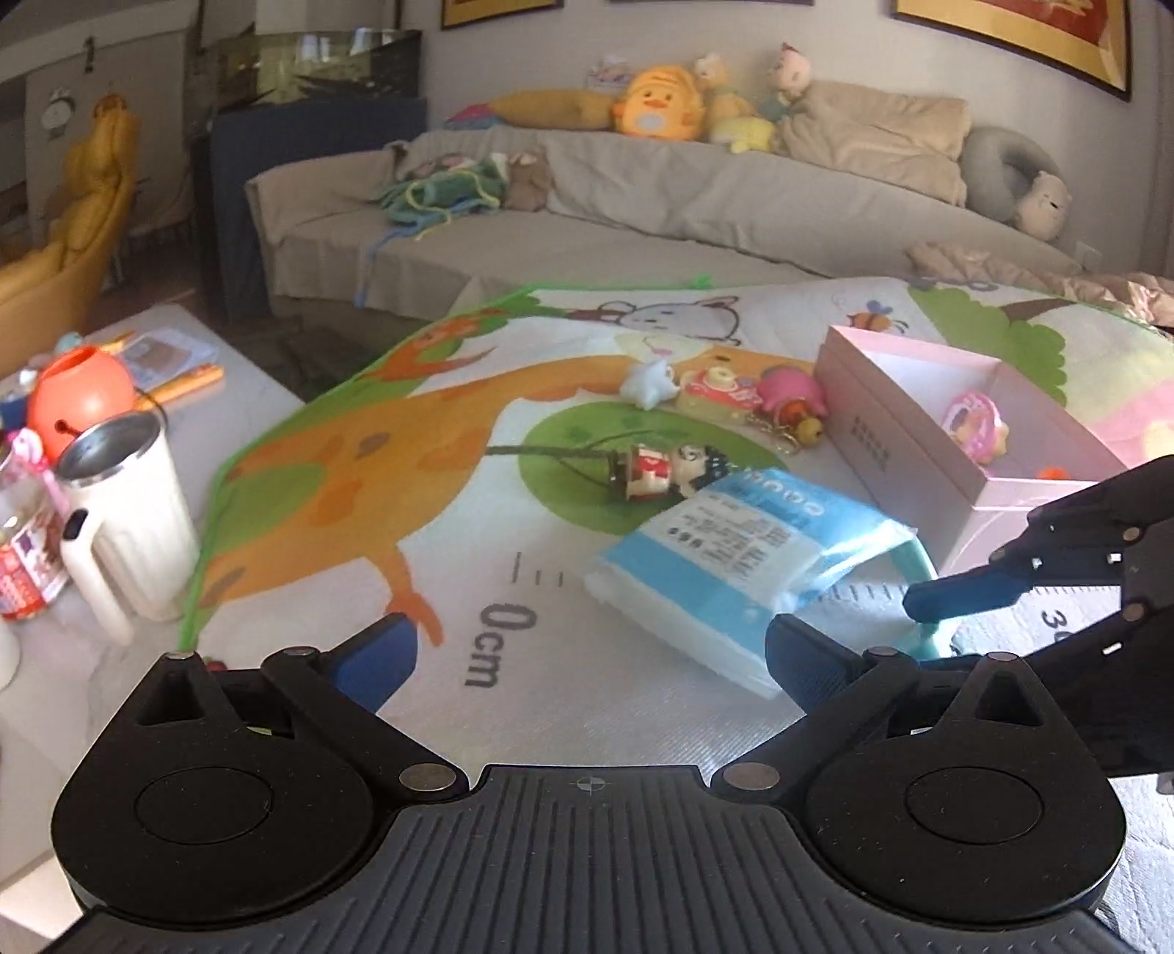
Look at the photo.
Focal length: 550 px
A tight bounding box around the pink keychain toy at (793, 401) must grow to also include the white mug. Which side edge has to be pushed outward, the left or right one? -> Left
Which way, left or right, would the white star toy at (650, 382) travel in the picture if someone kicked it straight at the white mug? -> Left
